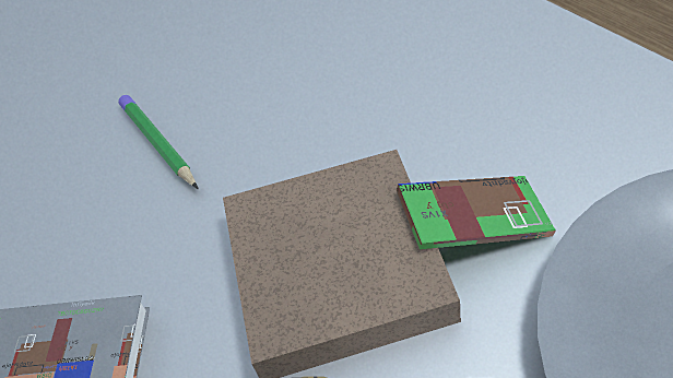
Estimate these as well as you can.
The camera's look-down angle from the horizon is 49°.
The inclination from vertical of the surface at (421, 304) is 90°.
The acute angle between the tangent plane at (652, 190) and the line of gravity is 70°.
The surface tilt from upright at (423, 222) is 72°.
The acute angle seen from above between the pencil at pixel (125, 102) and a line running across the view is 55°.
